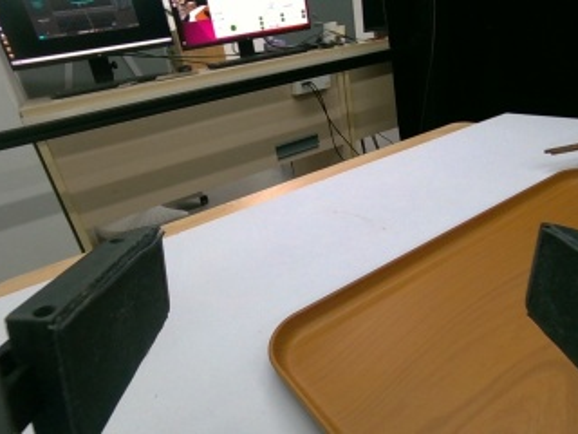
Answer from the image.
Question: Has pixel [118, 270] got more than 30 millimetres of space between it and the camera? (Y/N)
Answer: Y

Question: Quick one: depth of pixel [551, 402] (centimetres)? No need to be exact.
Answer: 18 centimetres

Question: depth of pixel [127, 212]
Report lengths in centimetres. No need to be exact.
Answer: 142 centimetres

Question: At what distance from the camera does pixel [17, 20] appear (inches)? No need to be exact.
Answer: 55 inches

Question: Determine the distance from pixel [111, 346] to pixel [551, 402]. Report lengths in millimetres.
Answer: 200 millimetres

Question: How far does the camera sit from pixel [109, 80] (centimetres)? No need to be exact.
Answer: 170 centimetres

